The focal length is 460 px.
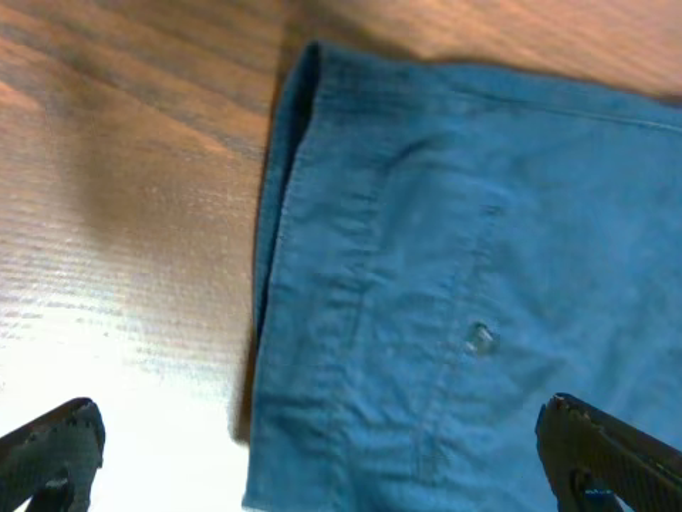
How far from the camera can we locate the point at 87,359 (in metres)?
0.192

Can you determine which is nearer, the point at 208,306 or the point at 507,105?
the point at 208,306

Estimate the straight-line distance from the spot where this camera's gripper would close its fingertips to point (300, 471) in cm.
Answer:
16.2

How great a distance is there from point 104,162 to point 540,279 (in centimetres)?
24.8

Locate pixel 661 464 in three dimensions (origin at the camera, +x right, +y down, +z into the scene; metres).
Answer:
(0.046, 0.030, 0.068)

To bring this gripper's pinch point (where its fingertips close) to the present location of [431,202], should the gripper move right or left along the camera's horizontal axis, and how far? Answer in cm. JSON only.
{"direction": "right", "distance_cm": 5.2}

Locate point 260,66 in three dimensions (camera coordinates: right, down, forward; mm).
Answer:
(-36, -85, 205)

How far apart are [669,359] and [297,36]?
343 millimetres

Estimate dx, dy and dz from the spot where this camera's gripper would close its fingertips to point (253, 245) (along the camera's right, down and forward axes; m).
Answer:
(-0.036, -0.039, 0.120)

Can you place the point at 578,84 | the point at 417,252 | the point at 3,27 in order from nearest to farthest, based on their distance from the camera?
1. the point at 3,27
2. the point at 417,252
3. the point at 578,84

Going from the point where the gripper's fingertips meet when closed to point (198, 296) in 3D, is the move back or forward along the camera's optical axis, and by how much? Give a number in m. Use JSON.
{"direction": "forward", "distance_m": 0.112}

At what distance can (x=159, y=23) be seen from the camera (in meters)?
0.187

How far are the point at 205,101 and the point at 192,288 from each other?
82 millimetres

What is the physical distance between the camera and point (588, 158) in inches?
11.34

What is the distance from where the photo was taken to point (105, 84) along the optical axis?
7.15 inches

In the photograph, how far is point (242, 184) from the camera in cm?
20.9

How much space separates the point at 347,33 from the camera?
21.9cm

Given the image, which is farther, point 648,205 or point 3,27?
point 648,205

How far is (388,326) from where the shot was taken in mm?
245

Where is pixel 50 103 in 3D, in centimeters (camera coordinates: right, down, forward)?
(-11.4, -6.0, 17.5)

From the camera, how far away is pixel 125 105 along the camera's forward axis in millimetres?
186

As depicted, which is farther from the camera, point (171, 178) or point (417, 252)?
point (417, 252)

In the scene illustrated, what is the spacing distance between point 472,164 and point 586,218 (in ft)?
0.313

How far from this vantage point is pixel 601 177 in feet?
0.968

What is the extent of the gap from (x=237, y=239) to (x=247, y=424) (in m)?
0.091

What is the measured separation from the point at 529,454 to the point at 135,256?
27.1 centimetres

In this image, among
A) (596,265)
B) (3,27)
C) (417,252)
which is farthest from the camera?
(596,265)
